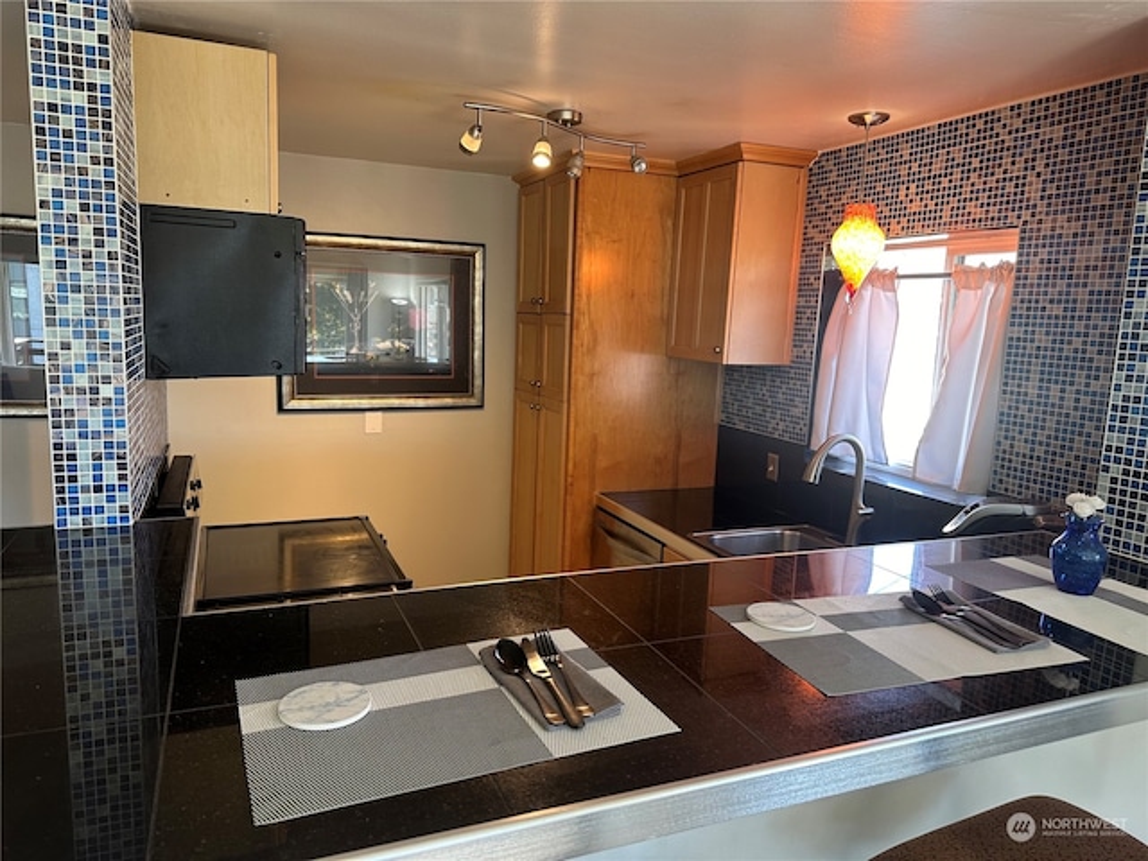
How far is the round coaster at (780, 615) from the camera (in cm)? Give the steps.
Opposite edges: (745, 613), (816, 620)
Real size across the view ≈ 13.7 cm
Apparent size = √((816 - 745)² + (620 - 613)²) = 71 px
Focal length ≈ 790 px
Depth = focal length · real size / apparent size = 790 · 13.7 / 71 = 152.4 cm
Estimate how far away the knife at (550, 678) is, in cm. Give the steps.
Opposite edges: (520, 640), (579, 728)
Real size across the view ≈ 15.7 cm
Apparent size = √((579 - 520)² + (728 - 640)²) = 106 px
Depth = focal length · real size / apparent size = 790 · 15.7 / 106 = 117.0 cm
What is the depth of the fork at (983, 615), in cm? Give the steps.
Opposite edges: (930, 589), (1035, 643)
Real size across the view ≈ 22.8 cm
Apparent size = √((1035 - 930)² + (643 - 589)²) = 118 px
Depth = focal length · real size / apparent size = 790 · 22.8 / 118 = 152.6 cm
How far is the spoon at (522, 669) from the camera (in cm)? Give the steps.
Opposite edges: (503, 638), (561, 725)
Real size across the view ≈ 16.4 cm
Apparent size = √((561 - 503)² + (725 - 638)²) = 105 px
Depth = focal length · real size / apparent size = 790 · 16.4 / 105 = 123.4 cm
